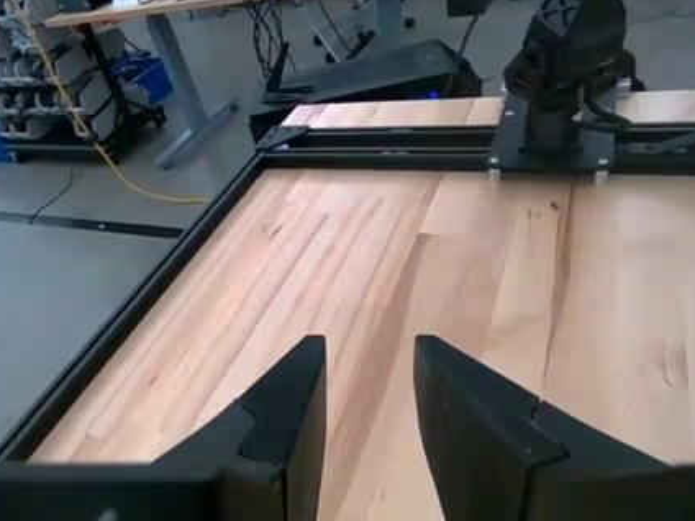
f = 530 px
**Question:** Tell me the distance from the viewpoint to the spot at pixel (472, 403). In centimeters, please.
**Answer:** approx. 7.5 cm

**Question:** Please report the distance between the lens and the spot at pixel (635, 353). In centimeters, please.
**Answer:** approx. 40.0 cm

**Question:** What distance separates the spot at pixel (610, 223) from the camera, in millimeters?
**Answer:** approx. 511 mm

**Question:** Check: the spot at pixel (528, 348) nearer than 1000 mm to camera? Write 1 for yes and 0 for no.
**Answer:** 1

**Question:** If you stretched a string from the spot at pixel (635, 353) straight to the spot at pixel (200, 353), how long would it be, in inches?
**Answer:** approx. 14.3 in

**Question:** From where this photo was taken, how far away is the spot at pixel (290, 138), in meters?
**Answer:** approx. 0.753 m

